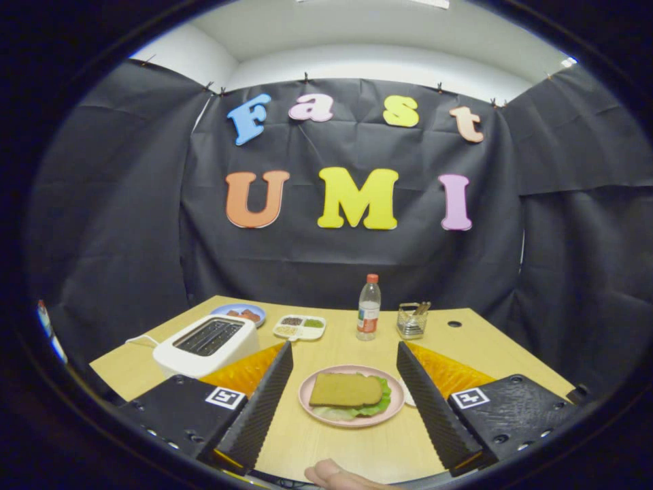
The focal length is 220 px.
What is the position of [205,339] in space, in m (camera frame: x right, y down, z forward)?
(-0.201, 0.171, 0.281)

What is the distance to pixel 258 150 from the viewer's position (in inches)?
37.89

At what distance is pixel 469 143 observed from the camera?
2.755 feet

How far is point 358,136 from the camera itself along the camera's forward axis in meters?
0.924

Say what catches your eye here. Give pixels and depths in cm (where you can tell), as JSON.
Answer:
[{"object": "toaster", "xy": [206, 345], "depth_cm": 26.5}, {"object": "pink plate", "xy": [320, 412]}, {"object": "leafy greens", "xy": [366, 409], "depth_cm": 27.6}]

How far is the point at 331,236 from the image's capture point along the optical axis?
3.148ft

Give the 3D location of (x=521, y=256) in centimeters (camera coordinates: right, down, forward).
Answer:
(96.4, 6.0, 76.8)

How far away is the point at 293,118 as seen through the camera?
3.081ft

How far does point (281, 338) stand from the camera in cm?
58.9

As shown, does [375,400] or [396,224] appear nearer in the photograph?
[375,400]

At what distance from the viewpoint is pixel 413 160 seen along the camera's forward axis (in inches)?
35.77

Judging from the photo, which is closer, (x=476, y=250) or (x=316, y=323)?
(x=316, y=323)

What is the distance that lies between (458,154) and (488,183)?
224 millimetres

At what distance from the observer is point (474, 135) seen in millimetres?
819

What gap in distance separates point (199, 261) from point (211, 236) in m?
0.163

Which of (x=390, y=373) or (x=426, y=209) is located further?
(x=426, y=209)

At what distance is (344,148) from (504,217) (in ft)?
2.871

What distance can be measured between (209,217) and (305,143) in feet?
1.987
